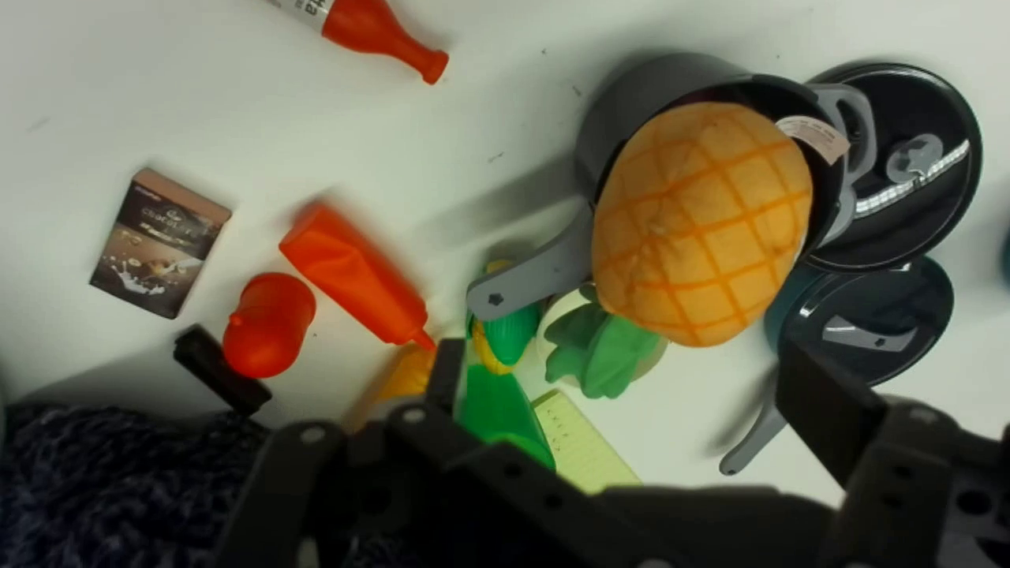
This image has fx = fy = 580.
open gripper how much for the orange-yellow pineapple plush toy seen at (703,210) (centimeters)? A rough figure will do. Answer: About 8 centimeters
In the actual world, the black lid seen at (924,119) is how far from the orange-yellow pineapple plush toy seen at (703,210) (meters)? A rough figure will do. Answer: About 0.20 meters
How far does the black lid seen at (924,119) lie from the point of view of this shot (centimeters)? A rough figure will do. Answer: About 32 centimeters
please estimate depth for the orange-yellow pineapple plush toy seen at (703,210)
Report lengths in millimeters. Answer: About 205 millimeters
